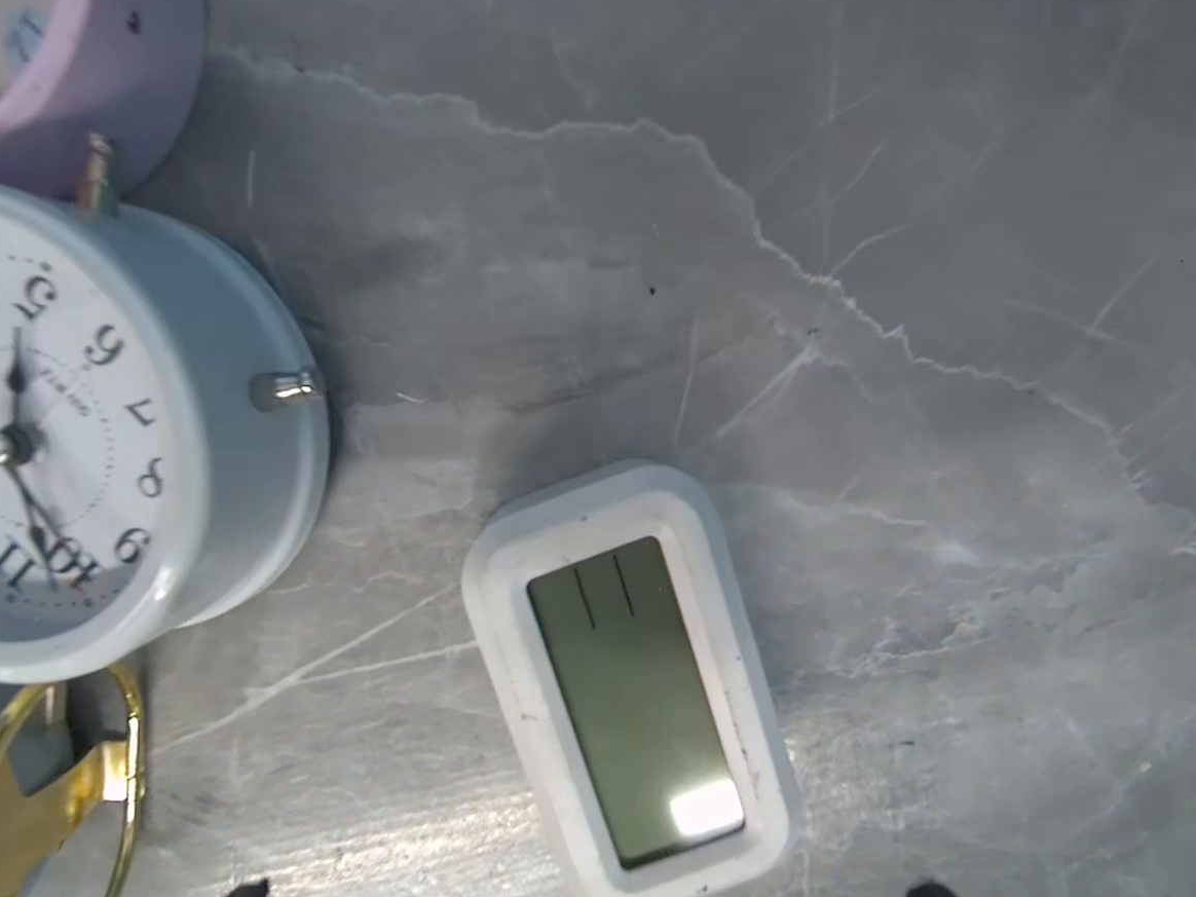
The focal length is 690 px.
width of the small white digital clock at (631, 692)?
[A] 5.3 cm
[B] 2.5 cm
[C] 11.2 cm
A

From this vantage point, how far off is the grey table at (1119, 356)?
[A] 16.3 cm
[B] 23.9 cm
A

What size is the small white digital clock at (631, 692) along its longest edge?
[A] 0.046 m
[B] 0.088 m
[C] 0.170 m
B

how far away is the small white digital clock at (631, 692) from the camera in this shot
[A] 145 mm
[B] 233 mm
A

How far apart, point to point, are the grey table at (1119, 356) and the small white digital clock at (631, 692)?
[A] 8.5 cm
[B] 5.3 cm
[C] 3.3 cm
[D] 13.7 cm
D

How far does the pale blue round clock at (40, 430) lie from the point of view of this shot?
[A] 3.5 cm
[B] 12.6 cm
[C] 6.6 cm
B

